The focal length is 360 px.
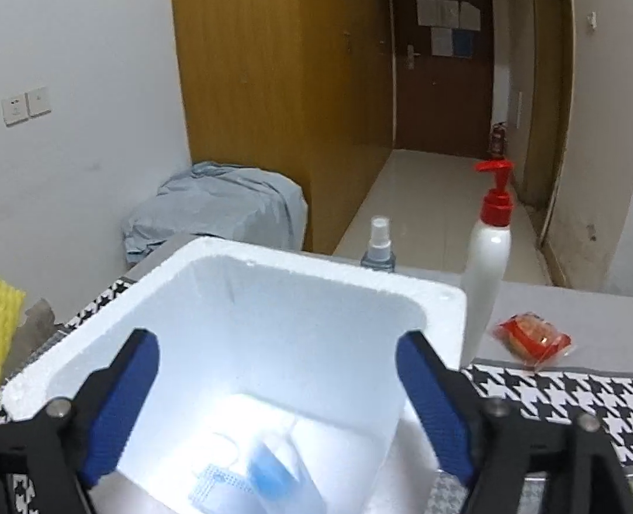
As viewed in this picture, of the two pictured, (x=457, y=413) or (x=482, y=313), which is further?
(x=482, y=313)

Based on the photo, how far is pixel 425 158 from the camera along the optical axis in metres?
3.484

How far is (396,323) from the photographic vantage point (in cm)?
19.1

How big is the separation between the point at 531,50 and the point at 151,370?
3033 millimetres

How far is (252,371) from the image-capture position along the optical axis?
272 mm

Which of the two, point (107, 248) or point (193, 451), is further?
point (107, 248)

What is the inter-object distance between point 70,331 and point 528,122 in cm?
299.0

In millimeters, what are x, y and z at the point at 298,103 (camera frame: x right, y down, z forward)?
(-60, -588, 1283)

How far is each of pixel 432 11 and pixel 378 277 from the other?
377.0cm

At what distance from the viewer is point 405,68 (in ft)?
10.648

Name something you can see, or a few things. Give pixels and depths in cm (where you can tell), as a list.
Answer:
- houndstooth cloth (568,401)
- white foam box (422,302): 17.9 cm
- bagged blue mask (270,474)
- pump bottle (487,273): 28.0 cm

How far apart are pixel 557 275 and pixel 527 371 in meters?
1.645

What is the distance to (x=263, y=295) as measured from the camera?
0.226 metres

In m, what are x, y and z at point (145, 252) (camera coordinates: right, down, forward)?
(-0.607, -0.011, 1.178)

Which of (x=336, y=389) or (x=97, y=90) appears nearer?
(x=336, y=389)

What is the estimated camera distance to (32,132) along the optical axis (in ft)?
2.568

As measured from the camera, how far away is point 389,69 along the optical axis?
10.200 ft

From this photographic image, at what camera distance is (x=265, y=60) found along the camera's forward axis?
48.13 inches
